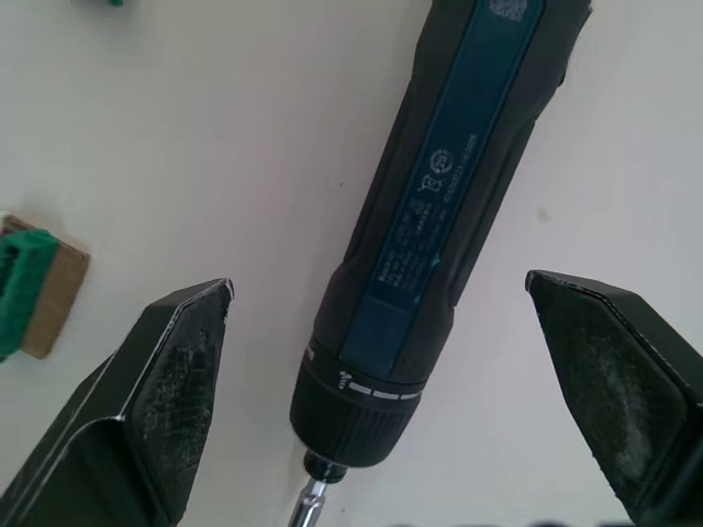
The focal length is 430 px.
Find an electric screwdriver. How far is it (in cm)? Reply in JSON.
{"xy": [491, 57], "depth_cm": 10.3}
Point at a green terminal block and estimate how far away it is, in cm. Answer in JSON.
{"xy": [28, 251], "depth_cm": 14.4}
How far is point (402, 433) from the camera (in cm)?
13.9
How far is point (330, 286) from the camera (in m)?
0.13
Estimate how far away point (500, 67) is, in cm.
10.4
